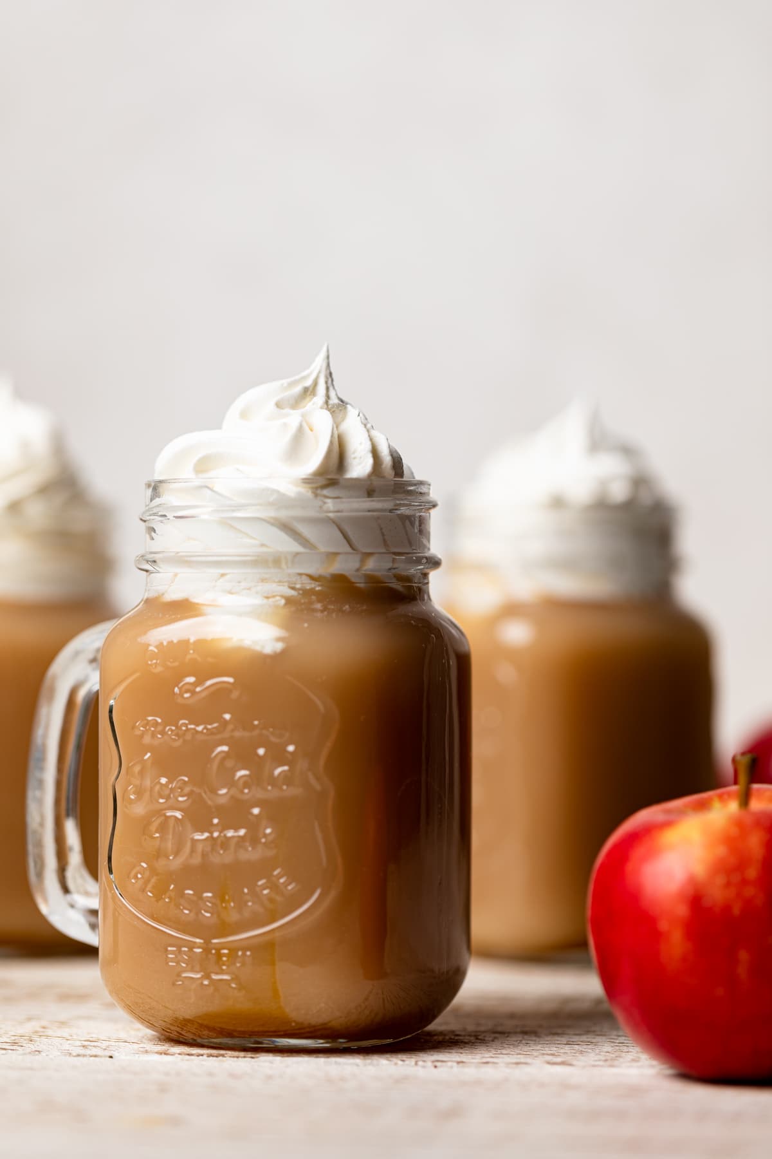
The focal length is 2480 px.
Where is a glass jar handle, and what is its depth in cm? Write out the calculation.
Position in the image: (64, 789)
Edge pixels: (57, 928), (75, 637)
Size in the image = sqrt((75 - 57)^2 + (928 - 637)^2) = 292 px
Actual size: about 7.3 cm
Distance from the camera = focal length * actual size / size in the image = 2480 * 7.3 / 292 = 62.0 cm
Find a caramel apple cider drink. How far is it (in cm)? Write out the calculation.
Position in the image: (275, 743)
Edge pixels: (269, 1044), (286, 384)
Size in the image = sqrt((286 - 269)^2 + (1044 - 384)^2) = 660 px
Actual size: about 15.0 cm
Distance from the camera = focal length * actual size / size in the image = 2480 * 15.0 / 660 = 56.4 cm
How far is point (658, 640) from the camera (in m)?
0.725
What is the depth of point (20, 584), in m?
0.717
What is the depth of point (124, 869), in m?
0.569
